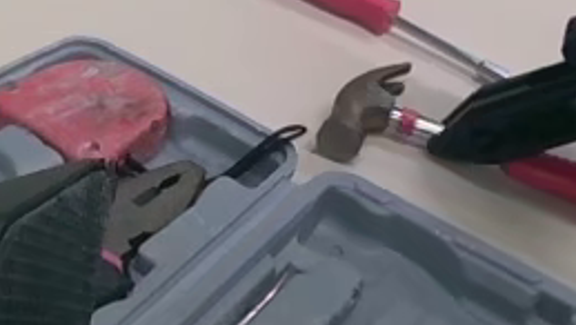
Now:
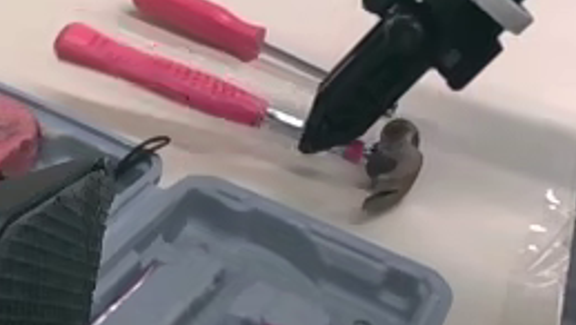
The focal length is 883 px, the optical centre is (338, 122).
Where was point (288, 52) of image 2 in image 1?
[420, 27]
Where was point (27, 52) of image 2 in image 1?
[152, 18]
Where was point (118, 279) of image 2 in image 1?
[253, 286]
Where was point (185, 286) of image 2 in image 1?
[323, 299]
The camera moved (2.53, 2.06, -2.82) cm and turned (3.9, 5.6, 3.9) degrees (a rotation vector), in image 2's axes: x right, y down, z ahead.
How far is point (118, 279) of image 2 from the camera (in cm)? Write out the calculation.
Match in image 1: (253, 286)
Lens distortion: small
Without the rotation = (253, 286) rotated by (-3.9, -5.6, -3.9) degrees = (177, 360)
Shift in y = 360 - 279 = 81 px
Pixels from centre = 360 - 122 = 238 px
Depth = (focal length · move down - pixels from centre · move ahead) / shift = (883 · 2.06 - 238 · (-2.82)) / 81 = (1818.98 - (-671.16)) / 81 = 2490.14 / 81 = 30.7 cm
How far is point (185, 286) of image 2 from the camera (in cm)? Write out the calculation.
Match in image 1: (323, 299)
Lens distortion: small
Without the rotation = (323, 299) rotated by (-3.9, -5.6, -3.9) degrees = (250, 367)
Shift in y = 367 - 286 = 81 px
Pixels from centre = 367 - 122 = 245 px
Depth = (focal length · move down - pixels from centre · move ahead) / shift = (883 · 2.06 - 245 · (-2.82)) / 81 = (1818.98 - (-690.9)) / 81 = 2509.88 / 81 = 31.0 cm
